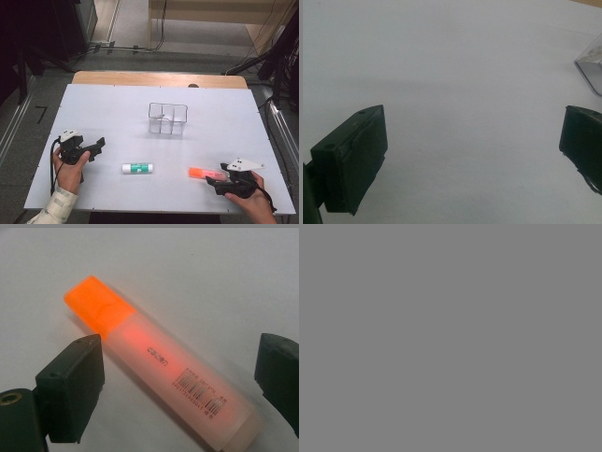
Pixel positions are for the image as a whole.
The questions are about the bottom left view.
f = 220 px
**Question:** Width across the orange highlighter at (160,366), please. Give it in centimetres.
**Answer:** 2.5 cm

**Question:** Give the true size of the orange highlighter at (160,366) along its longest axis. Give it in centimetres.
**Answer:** 12.0 cm

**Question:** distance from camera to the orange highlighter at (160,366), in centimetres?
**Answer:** 10.3 cm

